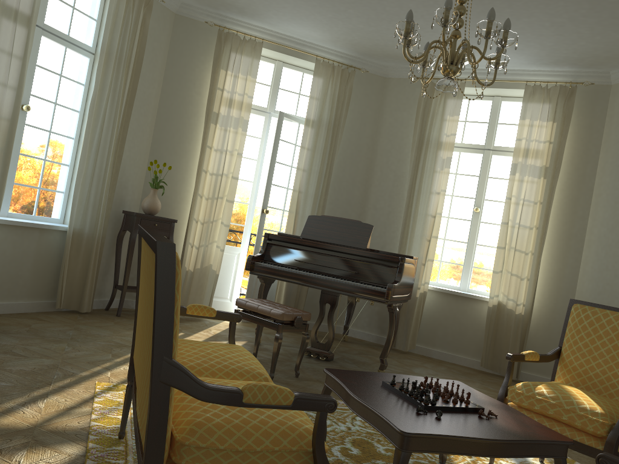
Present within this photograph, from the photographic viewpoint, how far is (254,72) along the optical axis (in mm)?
6438

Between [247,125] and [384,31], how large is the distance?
6.26 feet

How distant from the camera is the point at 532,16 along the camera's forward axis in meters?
5.03

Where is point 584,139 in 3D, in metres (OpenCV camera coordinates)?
(3.14, -1.06, 6.12)

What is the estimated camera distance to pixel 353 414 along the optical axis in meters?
3.77

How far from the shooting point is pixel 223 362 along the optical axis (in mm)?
2329

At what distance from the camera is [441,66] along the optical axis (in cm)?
284

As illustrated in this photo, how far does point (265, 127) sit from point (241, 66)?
888 millimetres

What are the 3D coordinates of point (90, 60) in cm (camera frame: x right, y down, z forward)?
(-232, -182, 569)

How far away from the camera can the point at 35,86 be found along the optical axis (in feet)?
17.0

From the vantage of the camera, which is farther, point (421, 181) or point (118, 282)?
point (421, 181)

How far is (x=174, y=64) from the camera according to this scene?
6.30 m

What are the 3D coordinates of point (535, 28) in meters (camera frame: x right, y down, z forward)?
(2.21, -2.00, 5.26)

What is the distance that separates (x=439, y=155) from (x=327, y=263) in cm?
238

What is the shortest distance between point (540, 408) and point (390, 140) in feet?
15.3

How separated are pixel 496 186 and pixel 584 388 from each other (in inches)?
153

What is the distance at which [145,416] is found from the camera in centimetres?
167

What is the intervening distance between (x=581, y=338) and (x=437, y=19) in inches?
84.6

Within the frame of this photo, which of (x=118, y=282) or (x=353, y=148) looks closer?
(x=118, y=282)

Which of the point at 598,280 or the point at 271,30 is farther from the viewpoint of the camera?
the point at 271,30

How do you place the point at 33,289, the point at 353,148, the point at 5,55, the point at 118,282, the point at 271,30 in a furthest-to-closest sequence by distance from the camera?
the point at 353,148
the point at 271,30
the point at 118,282
the point at 33,289
the point at 5,55

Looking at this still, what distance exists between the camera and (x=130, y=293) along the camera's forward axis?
6.26 meters

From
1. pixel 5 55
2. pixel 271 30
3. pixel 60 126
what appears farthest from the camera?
pixel 271 30
